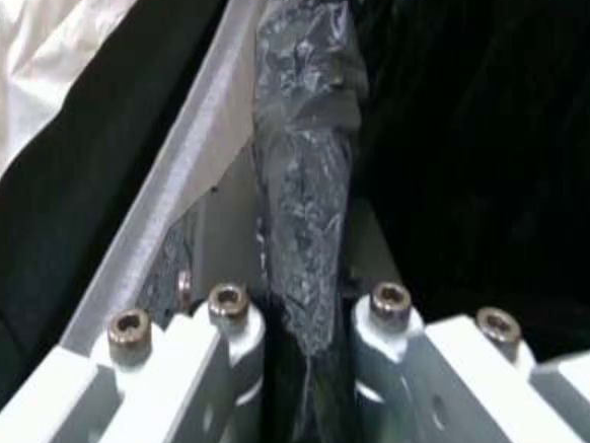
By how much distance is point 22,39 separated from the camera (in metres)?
0.344

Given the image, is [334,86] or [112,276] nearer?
[334,86]

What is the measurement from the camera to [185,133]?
1.941 feet

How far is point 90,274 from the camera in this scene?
1.527 ft

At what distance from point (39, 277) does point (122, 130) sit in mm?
158

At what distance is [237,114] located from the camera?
0.690 meters

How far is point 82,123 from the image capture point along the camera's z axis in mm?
460

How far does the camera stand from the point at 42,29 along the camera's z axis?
0.364 m

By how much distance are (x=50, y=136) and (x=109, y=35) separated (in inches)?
4.78

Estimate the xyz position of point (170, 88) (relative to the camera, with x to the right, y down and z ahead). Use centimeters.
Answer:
(-15.8, -12.7, 61.3)

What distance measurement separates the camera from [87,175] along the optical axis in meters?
0.467

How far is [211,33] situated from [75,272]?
0.387 meters

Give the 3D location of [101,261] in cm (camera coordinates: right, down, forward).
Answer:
(-19.5, 3.0, 48.1)

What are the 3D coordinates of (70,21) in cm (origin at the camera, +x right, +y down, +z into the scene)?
(-19.3, -12.9, 40.0)

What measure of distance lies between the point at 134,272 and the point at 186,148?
0.509 feet

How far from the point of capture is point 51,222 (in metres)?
0.422

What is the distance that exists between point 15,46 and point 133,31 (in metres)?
0.211

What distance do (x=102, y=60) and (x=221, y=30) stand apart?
0.927ft

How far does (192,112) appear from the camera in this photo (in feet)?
2.025
